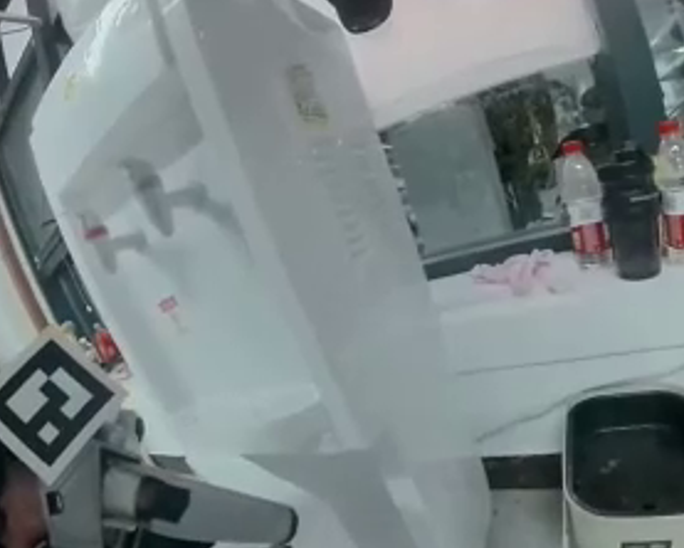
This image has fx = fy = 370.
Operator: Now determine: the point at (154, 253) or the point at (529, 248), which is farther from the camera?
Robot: the point at (529, 248)
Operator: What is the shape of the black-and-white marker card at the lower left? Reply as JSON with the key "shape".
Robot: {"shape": "square"}
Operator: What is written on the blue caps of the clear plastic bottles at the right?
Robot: The caps are red, not blue.
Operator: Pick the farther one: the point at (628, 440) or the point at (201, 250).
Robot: the point at (628, 440)
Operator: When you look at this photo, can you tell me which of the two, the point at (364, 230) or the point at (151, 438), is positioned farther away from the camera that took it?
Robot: the point at (151, 438)
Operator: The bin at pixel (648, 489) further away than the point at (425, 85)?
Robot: nope
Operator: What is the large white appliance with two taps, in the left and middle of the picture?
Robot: A water dispenser
